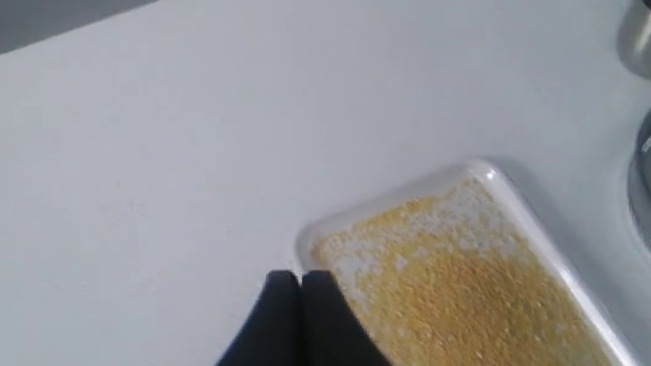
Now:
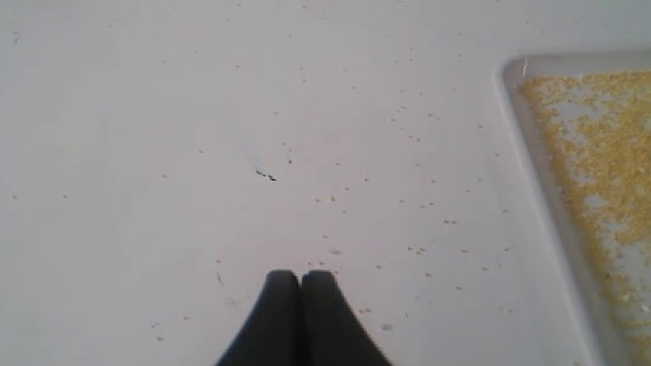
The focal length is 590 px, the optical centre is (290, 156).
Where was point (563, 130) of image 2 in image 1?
[346, 288]
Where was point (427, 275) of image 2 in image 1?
out of view
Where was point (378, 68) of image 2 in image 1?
[207, 259]
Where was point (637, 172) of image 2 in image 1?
[396, 316]
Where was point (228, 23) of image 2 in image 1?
[72, 241]
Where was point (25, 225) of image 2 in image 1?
out of view
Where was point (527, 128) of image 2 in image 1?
hidden
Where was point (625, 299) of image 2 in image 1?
out of view
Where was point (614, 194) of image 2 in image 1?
[385, 341]
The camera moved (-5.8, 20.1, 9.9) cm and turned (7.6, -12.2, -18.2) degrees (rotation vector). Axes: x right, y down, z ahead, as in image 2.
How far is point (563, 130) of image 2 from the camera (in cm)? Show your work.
Same point in image 1: (346, 288)
Lens distortion: small
Without the rotation = (346, 288) rotated by (-7.6, 12.2, 18.2) degrees = (419, 412)
Parallax in y = 412 - 130 = 282 px
Pixels from centre = 412 - 156 = 256 px
Depth = (focal length * move down - pixels from centre * move ahead) / parallax = (590 * 20.1 - 256 * 9.9) / 282 = (11859 - 2534.4) / 282 = 9324.6 / 282 = 33.1 cm
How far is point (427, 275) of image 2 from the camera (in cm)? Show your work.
Same point in image 1: out of view, so can't triangulate
Estimated depth ≈ 27.3 cm
